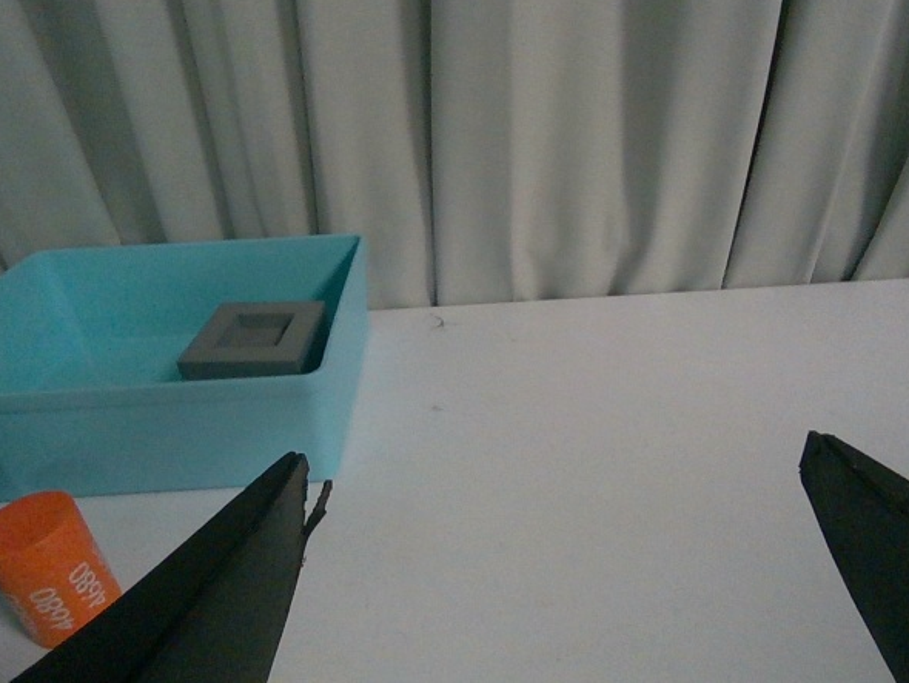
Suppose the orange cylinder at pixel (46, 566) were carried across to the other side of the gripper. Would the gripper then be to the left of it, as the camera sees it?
yes
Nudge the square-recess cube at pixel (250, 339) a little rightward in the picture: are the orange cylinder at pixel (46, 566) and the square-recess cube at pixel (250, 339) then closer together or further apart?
further apart
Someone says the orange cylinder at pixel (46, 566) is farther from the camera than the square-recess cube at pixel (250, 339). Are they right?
no
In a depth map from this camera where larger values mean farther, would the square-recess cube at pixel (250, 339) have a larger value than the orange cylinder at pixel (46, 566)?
yes
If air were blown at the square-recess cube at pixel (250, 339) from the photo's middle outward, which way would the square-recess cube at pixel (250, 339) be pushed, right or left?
left
